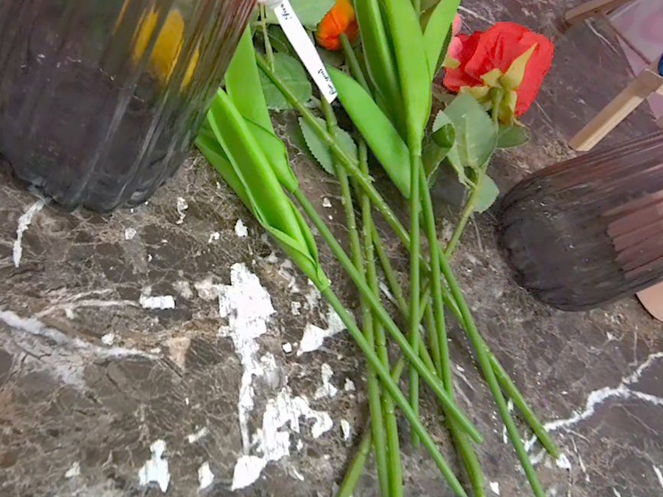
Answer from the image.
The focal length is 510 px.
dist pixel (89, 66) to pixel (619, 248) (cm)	37
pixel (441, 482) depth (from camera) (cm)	32
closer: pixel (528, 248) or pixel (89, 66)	pixel (89, 66)
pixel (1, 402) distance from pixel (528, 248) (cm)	37
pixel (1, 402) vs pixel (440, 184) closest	pixel (1, 402)
